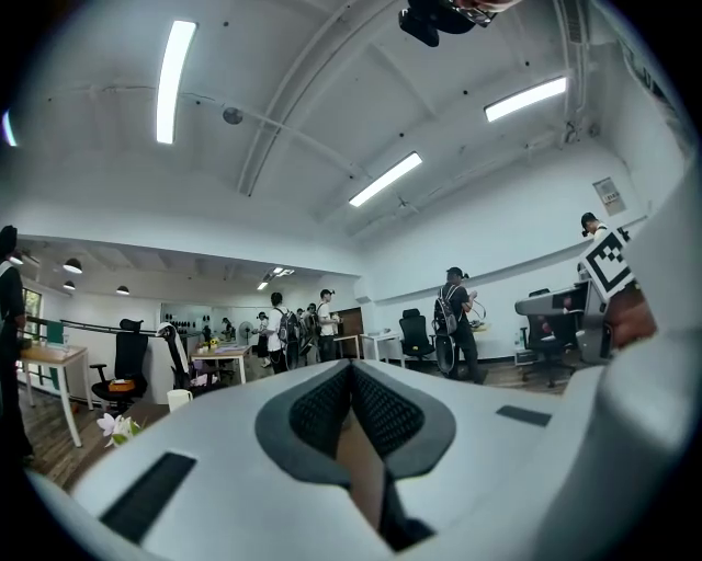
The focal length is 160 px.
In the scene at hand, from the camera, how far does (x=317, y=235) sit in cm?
340.1

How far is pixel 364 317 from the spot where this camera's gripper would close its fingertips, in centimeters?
412.7

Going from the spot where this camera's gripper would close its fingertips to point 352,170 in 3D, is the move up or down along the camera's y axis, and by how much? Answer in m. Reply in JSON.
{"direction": "up", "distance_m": 1.842}

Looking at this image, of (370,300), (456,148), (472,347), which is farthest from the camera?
(370,300)

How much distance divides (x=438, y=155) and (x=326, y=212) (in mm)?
2334

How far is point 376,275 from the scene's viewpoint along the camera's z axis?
3.904 m

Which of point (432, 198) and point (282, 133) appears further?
point (432, 198)

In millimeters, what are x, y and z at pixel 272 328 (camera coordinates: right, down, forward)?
(-1130, 722, 2270)

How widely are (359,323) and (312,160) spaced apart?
3.736m

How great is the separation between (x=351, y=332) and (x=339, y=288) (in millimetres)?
1311

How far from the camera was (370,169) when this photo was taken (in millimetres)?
2438

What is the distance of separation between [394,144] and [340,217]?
1911 millimetres

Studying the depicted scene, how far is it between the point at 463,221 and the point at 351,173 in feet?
6.993

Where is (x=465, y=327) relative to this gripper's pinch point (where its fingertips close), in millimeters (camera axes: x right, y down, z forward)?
(1378, 515, 1585)

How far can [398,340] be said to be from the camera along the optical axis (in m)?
2.884

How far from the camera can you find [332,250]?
359.7 centimetres

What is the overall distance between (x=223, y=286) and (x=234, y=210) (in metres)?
3.791

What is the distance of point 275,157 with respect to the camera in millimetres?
1949

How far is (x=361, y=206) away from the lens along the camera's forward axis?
3.284 metres

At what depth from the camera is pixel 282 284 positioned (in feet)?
17.581

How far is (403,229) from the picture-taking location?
343.3 cm

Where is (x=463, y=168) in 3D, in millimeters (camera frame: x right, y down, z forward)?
(2013, -1967, 2246)

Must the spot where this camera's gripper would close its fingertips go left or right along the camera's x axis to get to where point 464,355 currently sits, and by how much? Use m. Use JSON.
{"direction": "right", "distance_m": 1.384}

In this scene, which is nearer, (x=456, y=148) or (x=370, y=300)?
(x=456, y=148)

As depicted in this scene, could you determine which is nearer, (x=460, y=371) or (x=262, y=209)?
(x=460, y=371)

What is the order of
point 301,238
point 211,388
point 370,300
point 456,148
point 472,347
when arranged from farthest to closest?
point 370,300 → point 301,238 → point 456,148 → point 472,347 → point 211,388

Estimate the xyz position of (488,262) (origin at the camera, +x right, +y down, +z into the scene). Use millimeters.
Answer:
(2267, -278, 2219)
